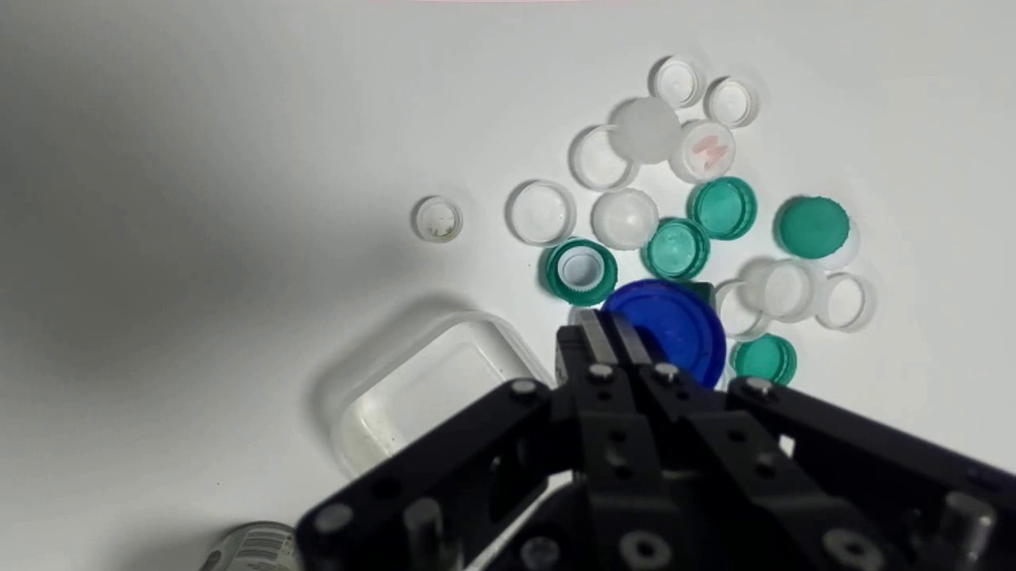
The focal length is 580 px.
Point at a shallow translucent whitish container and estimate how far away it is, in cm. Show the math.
Position in the image: (467, 354)
Edges: (329, 427), (520, 337)
Span in pixels = √((520 - 329)² + (427 - 337)²) = 211 px
True span ≈ 12.5 cm
Depth = focal length · true span / span in pixels = 580 · 12.5 / 211 = 34.4 cm
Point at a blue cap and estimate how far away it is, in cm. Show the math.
Position in the image: (664, 310)
Edges: (627, 284), (724, 360)
Span in pixels = √((724 - 627)² + (360 - 284)²) = 123 px
True span ≈ 3.6 cm
Depth = focal length · true span / span in pixels = 580 · 3.6 / 123 = 17.0 cm
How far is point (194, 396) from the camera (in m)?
0.330
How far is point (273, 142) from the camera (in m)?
0.321
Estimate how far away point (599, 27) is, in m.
0.343
